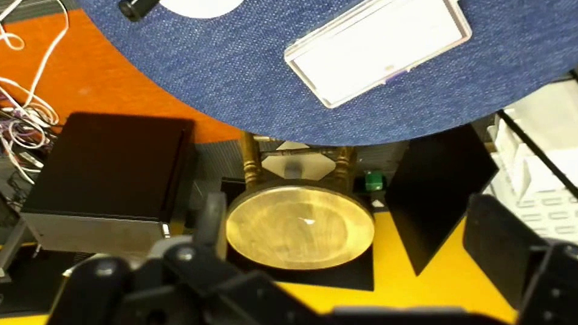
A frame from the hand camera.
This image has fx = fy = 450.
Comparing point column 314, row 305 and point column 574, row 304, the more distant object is point column 314, row 305.
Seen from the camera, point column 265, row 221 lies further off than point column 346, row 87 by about 555 millimetres.
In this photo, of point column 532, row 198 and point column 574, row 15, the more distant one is point column 532, row 198.
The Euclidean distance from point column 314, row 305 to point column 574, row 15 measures 1333 millimetres.
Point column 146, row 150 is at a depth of 1543 millimetres.
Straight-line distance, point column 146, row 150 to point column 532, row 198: 1374 millimetres.
